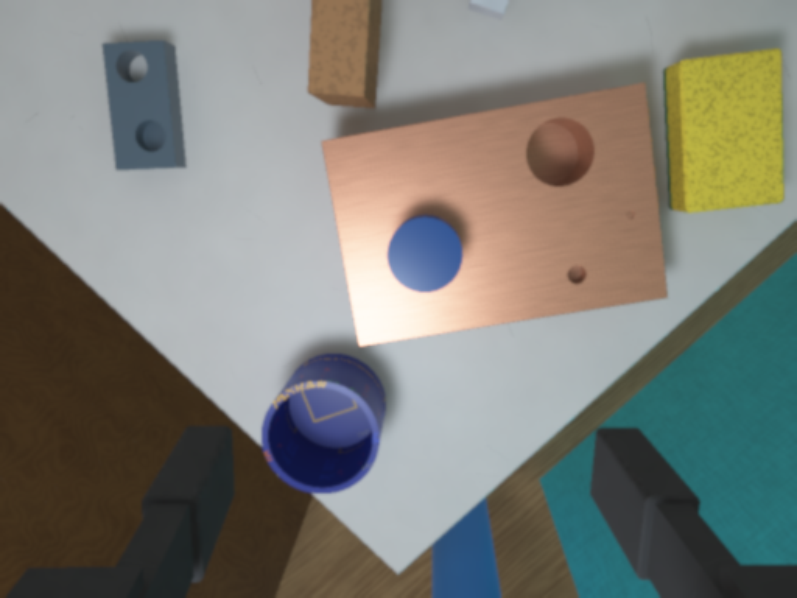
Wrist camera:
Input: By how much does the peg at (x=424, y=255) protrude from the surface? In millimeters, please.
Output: around 31 mm
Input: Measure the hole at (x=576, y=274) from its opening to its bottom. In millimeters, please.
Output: around 16 mm
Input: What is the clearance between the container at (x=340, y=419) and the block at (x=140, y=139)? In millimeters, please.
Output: around 178 mm
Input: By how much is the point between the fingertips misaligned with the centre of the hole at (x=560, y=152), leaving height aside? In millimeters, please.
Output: around 117 mm
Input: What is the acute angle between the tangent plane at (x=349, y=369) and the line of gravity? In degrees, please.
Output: around 0°
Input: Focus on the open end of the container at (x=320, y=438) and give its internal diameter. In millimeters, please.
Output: around 75 mm
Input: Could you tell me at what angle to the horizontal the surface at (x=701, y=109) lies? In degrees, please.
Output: around 0°
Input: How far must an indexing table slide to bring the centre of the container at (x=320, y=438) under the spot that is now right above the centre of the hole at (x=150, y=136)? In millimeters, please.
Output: around 249 mm
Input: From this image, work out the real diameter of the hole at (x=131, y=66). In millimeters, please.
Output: around 23 mm
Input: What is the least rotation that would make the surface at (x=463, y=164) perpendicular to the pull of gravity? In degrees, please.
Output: around 0°
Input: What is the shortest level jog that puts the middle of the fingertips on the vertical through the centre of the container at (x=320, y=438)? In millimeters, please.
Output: around 143 mm
